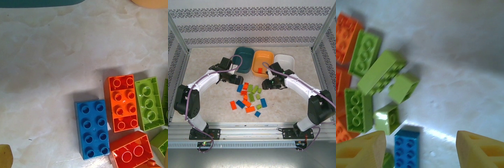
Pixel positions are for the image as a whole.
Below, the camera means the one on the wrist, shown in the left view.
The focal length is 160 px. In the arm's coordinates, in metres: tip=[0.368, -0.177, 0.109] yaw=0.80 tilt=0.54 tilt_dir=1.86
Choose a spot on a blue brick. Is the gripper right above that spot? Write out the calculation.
Blue brick: pixel (92, 129)
Spot straight below the gripper: (66, 126)
Error right in the image ≈ 0.025 m
Error up in the image ≈ -0.002 m
Image right, in the arm's axes = (cos(yaw), sin(yaw)) = (cos(0.80), sin(0.80)) = (0.697, 0.717)
Image up, in the arm's axes = (-sin(yaw), cos(yaw)) = (-0.717, 0.697)
Move = error right × image right + error up × image up = 0.025 × (0.697, 0.717) + (-0.002) × (-0.717, 0.697) = (0.019, 0.017) m
New position = tip + move = (0.368, -0.177) + (0.019, 0.017) = (0.387, -0.160) m
Distance to move = √(0.019² + 0.017²) = 0.025 m
Lined up (within 0.02 m)? 0.025 ≥ 0.02, so no
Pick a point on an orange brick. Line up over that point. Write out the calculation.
Orange brick: pixel (122, 102)
Spot straight below the gripper: (66, 126)
Error right in the image ≈ 0.061 m
Error up in the image ≈ 0.028 m
Image right, in the arm's axes = (cos(yaw), sin(yaw)) = (cos(0.80), sin(0.80)) = (0.697, 0.717)
Image up, in the arm's axes = (-sin(yaw), cos(yaw)) = (-0.717, 0.697)
Move = error right × image right + error up × image up = 0.061 × (0.697, 0.717) + 0.028 × (-0.717, 0.697) = (0.022, 0.063) m
New position = tip + move = (0.368, -0.177) + (0.022, 0.063) = (0.390, -0.114) m
Distance to move = √(0.022² + 0.063²) = 0.067 m
Lined up to begin with (within 0.02 m)? 0.067 ≥ 0.02, so no
